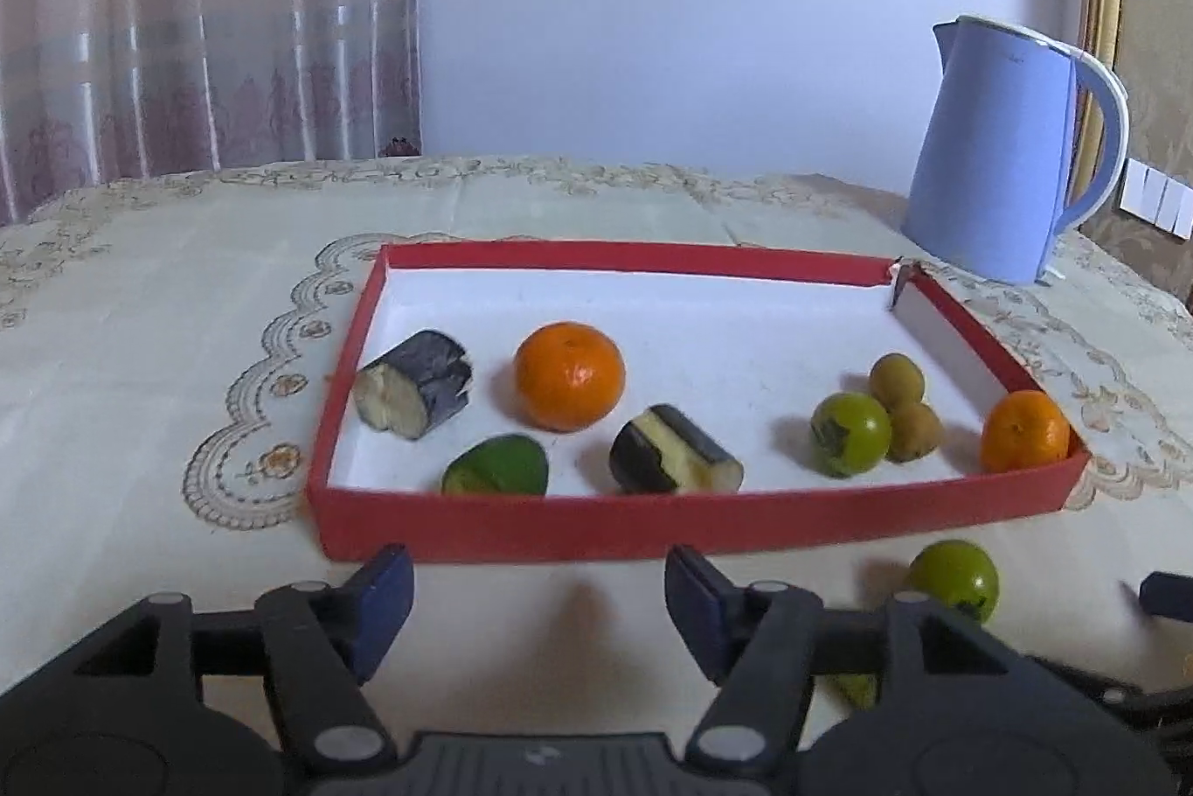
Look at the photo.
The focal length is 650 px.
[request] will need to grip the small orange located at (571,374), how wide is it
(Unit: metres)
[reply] The small orange located at (571,374) is roughly 0.042m across.
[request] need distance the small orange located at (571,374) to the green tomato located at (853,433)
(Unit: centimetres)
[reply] The direct distance between the small orange located at (571,374) and the green tomato located at (853,433) works out to 11.1cm.
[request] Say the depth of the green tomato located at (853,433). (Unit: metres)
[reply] The z-distance from the camera to the green tomato located at (853,433) is 0.228m.
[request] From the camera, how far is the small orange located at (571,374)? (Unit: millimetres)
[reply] The small orange located at (571,374) appears at a camera distance of 241mm.
